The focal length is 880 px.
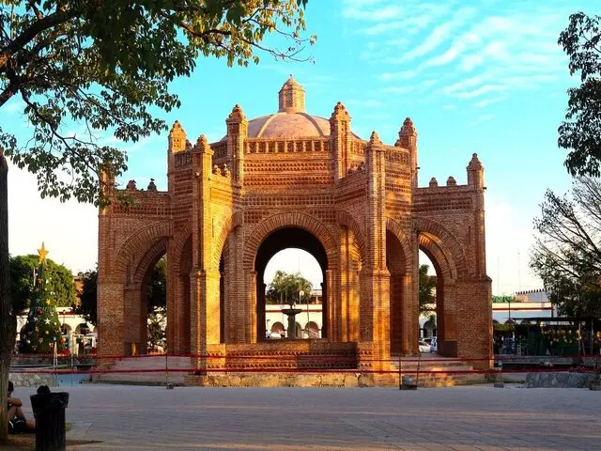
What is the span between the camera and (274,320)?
70.9m

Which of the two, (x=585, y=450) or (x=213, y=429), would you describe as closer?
(x=585, y=450)

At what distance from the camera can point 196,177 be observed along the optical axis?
24953 mm

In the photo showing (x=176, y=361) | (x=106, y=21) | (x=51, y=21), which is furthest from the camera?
(x=176, y=361)

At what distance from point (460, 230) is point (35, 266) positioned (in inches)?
1537

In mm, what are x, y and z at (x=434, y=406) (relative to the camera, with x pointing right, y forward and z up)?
(1995, 13141, -2695)

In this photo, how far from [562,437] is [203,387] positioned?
12.8 metres

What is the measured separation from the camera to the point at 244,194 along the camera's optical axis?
27.0 m

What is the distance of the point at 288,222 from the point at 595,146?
50.4ft

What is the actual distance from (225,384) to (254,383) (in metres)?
1.16

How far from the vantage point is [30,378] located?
19.9 meters

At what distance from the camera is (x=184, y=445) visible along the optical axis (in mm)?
8602

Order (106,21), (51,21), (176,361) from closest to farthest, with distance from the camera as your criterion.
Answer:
1. (106,21)
2. (51,21)
3. (176,361)

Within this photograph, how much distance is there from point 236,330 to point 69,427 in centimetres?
1594

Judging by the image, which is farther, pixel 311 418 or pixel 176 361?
pixel 176 361

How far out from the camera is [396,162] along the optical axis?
2755 centimetres

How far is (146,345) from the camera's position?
29359 mm

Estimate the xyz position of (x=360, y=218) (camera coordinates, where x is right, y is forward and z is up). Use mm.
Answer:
(1712, 25312, 202)

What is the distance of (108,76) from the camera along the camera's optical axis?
1048cm

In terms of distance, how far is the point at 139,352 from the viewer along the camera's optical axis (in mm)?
28906

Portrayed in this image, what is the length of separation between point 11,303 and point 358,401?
21.0 ft

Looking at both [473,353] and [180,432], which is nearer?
[180,432]

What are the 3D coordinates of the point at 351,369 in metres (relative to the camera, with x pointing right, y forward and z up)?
(1.35, 23.22, -3.80)
